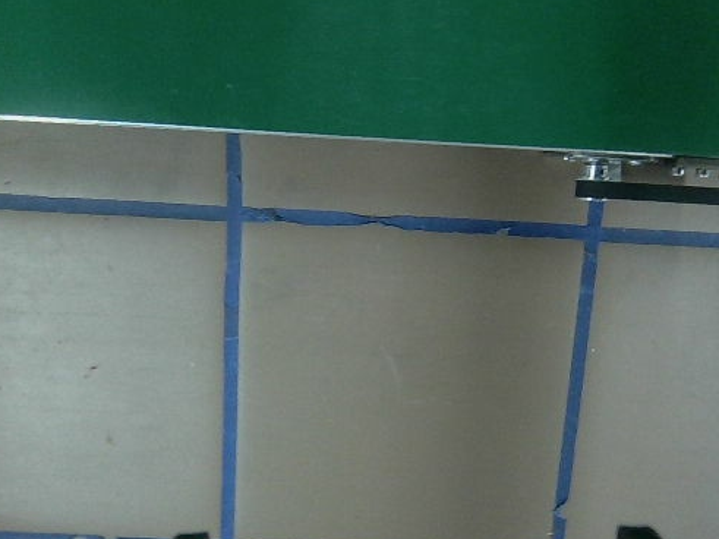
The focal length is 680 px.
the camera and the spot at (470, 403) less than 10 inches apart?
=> No.
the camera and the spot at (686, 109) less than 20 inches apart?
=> Yes.
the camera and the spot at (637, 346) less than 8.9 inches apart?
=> No.
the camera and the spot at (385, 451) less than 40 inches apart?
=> Yes.
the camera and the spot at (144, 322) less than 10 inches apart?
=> No.
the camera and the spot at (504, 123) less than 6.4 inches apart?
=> No.
